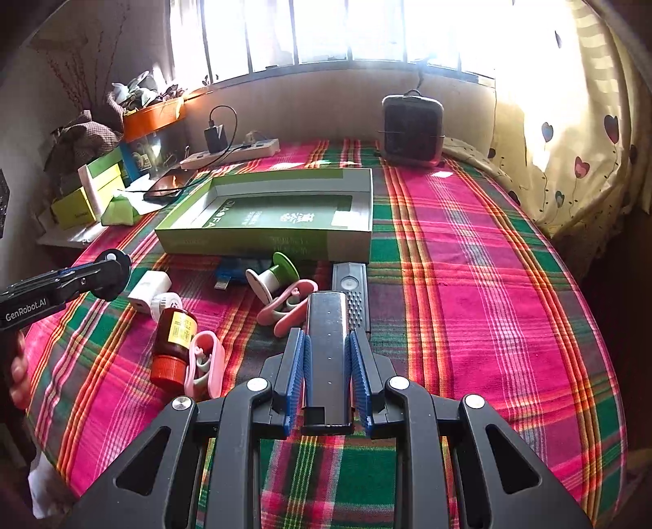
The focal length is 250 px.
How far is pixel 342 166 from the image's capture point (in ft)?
1.346

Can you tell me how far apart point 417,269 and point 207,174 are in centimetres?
45.0

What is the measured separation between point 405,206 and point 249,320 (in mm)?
228

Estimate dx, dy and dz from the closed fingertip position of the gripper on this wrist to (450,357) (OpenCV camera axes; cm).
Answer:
(8.4, 2.1, 1.9)

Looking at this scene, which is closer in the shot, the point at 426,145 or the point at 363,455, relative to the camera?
the point at 363,455

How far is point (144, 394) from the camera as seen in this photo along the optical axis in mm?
137

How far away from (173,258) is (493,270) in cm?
34.5

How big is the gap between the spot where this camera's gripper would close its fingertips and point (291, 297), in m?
0.063

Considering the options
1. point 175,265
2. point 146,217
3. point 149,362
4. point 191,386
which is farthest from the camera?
point 146,217

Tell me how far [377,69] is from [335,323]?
630mm

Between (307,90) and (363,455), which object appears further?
(307,90)

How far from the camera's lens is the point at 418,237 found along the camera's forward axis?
9.72 inches

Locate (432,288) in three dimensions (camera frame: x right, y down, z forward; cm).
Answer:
(9.0, 1.3, 19.6)

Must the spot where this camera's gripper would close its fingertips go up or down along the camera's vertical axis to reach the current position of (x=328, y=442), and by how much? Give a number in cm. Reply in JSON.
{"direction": "down", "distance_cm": 5.9}

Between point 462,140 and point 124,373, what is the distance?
0.767 metres

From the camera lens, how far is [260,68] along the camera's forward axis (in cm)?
50.8

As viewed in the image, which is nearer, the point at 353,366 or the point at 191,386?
the point at 353,366

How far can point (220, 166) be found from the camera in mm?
498

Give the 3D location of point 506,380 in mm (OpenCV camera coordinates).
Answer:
(125, 74, 127)

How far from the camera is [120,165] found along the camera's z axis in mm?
488

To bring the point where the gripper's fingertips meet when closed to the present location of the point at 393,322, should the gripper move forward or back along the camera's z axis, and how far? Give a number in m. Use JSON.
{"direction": "forward", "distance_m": 0.048}

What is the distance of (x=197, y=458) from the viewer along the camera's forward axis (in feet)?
0.168

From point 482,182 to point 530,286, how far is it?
0.269m

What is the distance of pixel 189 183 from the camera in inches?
17.38

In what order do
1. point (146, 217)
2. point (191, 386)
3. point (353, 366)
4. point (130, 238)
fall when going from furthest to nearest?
point (146, 217)
point (130, 238)
point (191, 386)
point (353, 366)

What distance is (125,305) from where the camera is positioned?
0.205 meters

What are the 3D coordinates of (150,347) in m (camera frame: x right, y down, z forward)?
(-0.147, 0.063, 0.168)
